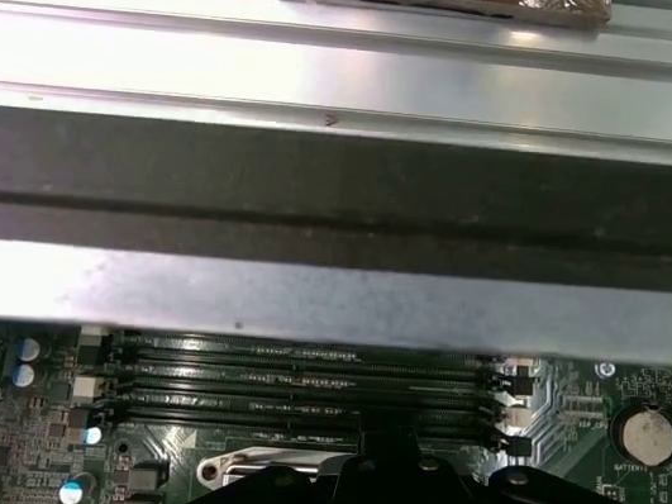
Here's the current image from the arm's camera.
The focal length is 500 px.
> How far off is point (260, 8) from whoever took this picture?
About 23.5 centimetres from the camera.
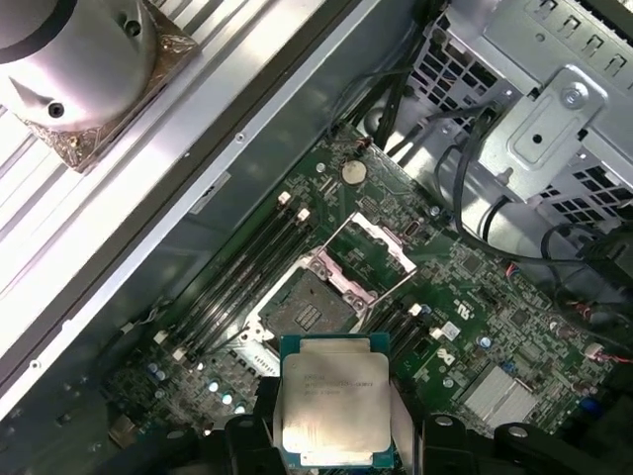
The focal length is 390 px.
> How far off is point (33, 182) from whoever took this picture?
About 35.5 centimetres from the camera.
